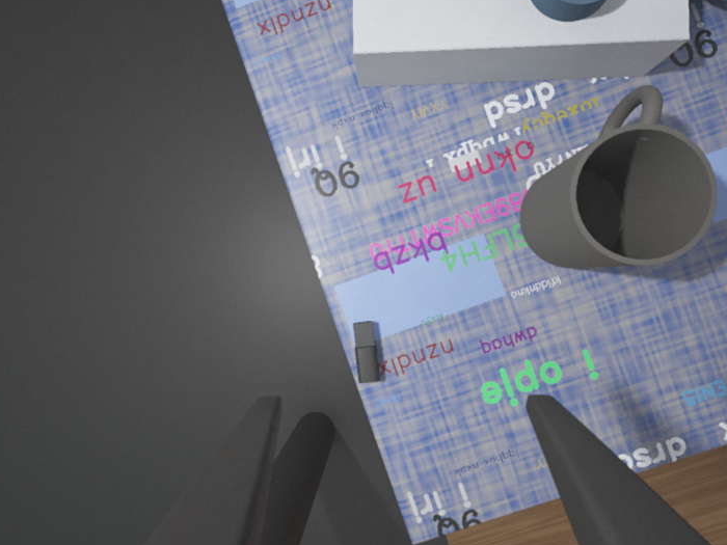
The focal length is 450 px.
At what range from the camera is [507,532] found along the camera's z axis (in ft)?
2.656

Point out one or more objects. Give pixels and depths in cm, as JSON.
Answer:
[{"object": "plug", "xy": [366, 353], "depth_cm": 32.8}, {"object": "mug", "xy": [622, 194], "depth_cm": 32.2}]

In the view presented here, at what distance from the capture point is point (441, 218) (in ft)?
1.109

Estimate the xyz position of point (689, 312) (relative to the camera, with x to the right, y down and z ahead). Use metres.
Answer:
(0.234, 0.029, 0.328)

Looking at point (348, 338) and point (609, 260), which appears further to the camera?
point (348, 338)

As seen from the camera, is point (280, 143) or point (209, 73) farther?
point (209, 73)

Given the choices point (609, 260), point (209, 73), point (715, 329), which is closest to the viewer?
point (609, 260)

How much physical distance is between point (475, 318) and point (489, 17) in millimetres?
200

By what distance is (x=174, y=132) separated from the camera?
1.044 m

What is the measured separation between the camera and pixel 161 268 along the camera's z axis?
3.422 ft

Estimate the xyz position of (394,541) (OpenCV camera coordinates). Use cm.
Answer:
(6.8, 59.7, 100.9)

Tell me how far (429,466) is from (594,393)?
0.131 m

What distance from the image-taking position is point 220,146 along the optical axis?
1038mm

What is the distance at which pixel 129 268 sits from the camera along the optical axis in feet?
3.435

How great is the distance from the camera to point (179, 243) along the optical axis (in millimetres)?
1041

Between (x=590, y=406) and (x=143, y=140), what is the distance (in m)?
1.062

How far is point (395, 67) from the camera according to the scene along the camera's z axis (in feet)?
1.021

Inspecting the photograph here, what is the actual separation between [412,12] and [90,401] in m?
1.110
